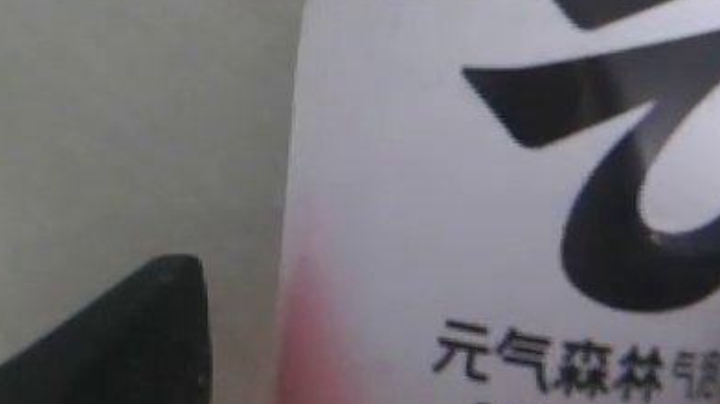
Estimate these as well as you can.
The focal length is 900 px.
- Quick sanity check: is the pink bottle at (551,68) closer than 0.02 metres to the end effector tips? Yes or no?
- No
